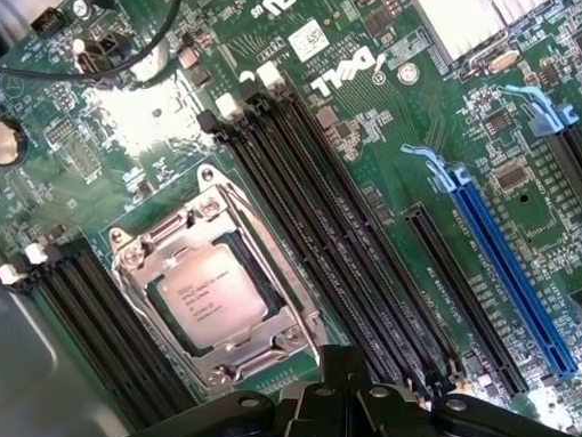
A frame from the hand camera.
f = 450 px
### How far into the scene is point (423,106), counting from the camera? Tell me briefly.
Measured from the camera, point (423,106) is 17.9 cm away.

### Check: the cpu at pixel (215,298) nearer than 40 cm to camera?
Yes

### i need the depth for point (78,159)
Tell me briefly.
In this image, the depth of point (78,159) is roughly 21.6 cm.

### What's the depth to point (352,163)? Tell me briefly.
From the lens, point (352,163) is about 18.9 cm away.

